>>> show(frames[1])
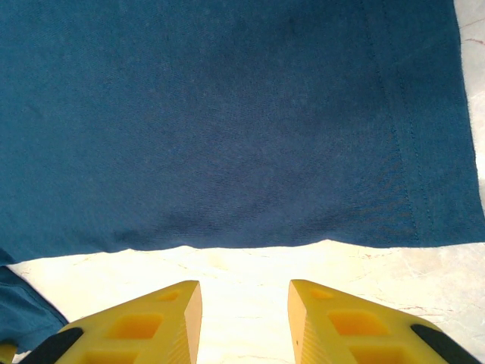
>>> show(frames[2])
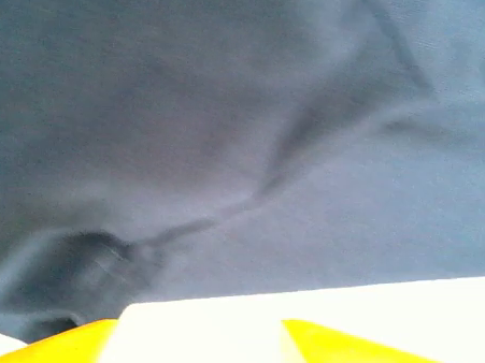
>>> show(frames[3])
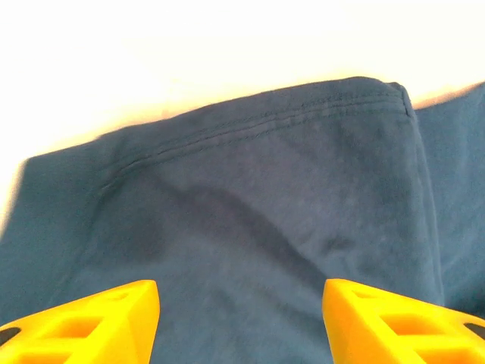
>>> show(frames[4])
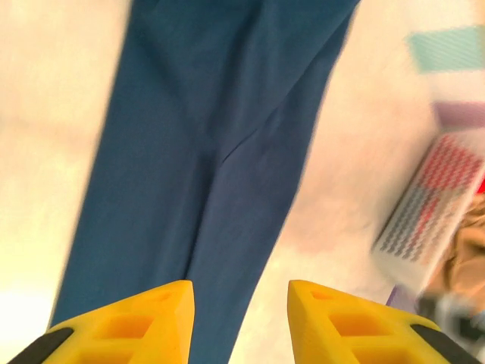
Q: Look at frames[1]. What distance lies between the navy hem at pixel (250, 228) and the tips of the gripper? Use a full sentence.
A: Measured at the fingertips, my distance to the navy hem at pixel (250, 228) is 8.2 centimetres.
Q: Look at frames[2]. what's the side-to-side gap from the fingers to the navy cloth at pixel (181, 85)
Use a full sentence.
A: The lateral move that lines the hand up with the navy cloth at pixel (181, 85) is 0.5 centimetres to the left.
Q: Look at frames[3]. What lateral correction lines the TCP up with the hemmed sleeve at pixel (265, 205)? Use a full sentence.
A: The left/right displacement of the hemmed sleeve at pixel (265, 205) relative to the tool tip is 1.1 centimetres to the right.
